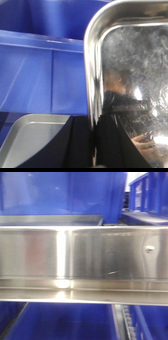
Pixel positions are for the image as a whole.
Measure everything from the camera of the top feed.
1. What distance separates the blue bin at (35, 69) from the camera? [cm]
28.6 cm
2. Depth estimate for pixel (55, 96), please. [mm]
325 mm
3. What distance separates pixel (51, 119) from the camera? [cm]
34.1 cm
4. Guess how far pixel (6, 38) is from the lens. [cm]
24.5 cm
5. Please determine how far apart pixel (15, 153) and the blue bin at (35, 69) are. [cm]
13.7 cm
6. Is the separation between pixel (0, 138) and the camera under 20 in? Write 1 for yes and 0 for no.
1
